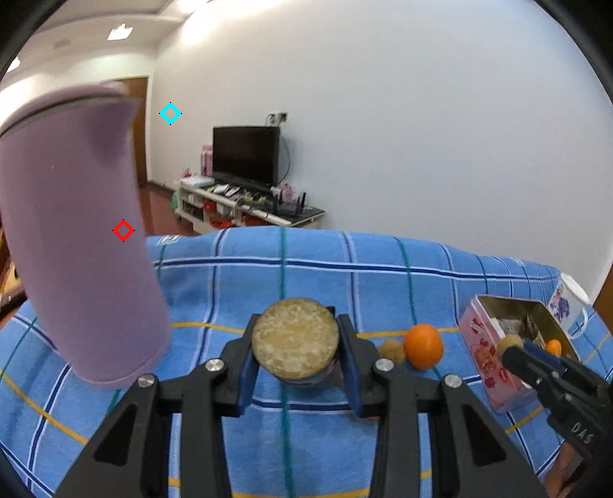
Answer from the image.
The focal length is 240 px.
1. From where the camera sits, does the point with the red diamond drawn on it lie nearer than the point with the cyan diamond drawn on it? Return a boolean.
True
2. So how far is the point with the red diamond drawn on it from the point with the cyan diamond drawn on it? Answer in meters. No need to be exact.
3.48 m.
